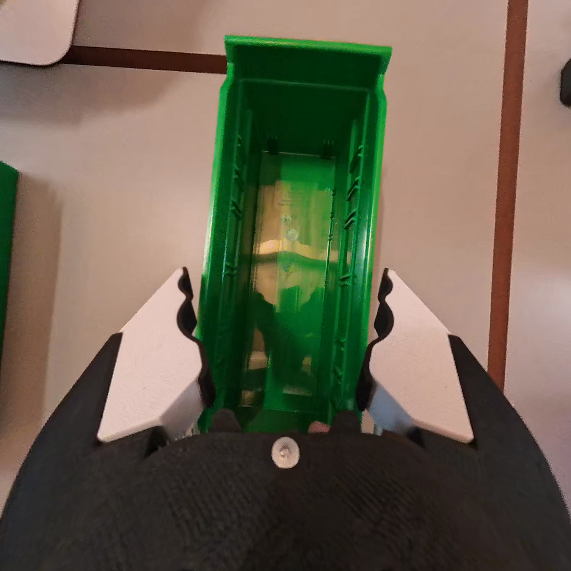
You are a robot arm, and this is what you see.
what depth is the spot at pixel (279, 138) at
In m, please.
0.226 m
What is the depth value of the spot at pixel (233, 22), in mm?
256 mm
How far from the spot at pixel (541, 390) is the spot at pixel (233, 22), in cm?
50.0 cm
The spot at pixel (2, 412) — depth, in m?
0.246 m
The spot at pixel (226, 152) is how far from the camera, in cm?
15.4 cm
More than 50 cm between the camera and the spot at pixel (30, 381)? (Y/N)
N
